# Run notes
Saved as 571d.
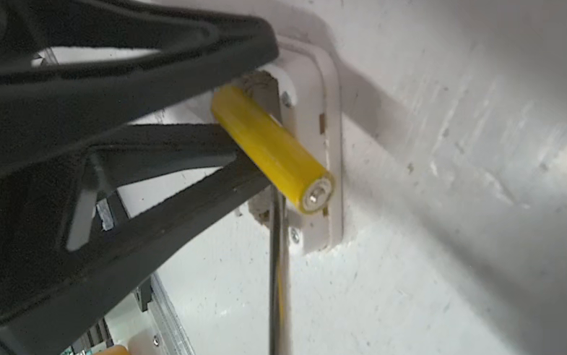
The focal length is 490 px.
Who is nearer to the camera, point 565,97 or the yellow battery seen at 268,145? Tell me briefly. Point 565,97.
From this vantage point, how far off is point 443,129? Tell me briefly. Approximately 9.1 cm.
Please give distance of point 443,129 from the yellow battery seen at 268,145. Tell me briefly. approx 4.4 cm
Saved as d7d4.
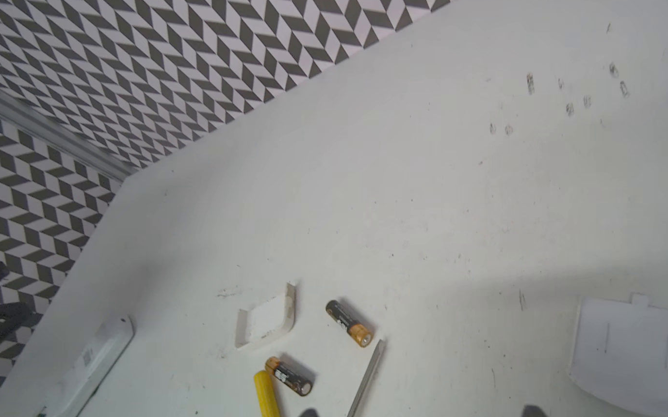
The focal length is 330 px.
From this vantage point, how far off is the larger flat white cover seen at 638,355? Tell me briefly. Close to 10.4 cm.
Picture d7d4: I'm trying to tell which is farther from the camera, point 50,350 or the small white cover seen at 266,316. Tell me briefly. Point 50,350 lies farther out.
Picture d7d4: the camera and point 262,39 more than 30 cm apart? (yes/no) yes
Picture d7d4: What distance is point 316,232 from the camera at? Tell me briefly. Maybe 30.5 cm.
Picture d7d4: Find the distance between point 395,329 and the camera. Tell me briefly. I'd say 19.5 cm.
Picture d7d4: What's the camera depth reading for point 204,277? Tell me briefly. Maybe 39.7 cm.
